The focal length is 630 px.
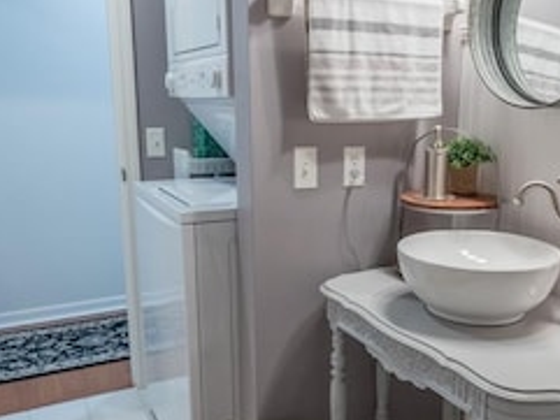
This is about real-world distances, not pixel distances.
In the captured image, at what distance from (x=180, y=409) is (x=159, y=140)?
3.55 feet

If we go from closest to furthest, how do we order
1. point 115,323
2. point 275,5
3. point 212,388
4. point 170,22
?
point 275,5 → point 212,388 → point 170,22 → point 115,323

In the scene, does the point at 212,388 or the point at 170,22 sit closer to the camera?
the point at 212,388

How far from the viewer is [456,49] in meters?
1.94

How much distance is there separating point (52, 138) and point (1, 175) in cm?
32

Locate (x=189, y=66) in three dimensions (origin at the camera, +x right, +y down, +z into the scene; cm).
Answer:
(-29, -48, 223)

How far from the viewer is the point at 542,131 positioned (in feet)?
5.46

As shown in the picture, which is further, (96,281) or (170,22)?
(96,281)

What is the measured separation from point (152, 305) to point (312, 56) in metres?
1.17

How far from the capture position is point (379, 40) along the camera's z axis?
176 centimetres

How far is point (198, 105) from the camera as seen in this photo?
236cm

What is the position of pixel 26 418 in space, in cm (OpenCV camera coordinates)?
(-101, 86, 272)

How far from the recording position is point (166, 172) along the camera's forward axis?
269 cm

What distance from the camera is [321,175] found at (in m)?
1.86

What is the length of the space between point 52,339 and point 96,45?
5.30 feet

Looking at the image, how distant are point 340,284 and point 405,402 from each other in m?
0.63

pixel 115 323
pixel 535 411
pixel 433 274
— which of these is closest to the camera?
pixel 535 411

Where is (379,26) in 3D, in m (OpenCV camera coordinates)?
(0.29, -0.51, 1.76)

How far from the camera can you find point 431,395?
2183 mm

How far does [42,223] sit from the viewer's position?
12.3 feet

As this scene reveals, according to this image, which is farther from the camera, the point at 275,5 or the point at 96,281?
the point at 96,281

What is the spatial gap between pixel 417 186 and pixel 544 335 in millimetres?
708

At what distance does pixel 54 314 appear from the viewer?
3824mm
